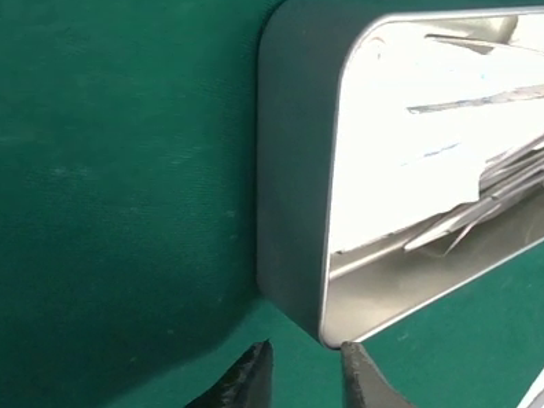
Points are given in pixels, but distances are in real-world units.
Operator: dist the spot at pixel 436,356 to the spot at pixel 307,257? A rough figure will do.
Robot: 0.16 metres
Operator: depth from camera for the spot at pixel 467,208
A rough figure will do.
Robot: 0.19 metres
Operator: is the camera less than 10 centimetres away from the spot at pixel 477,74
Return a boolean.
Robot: false
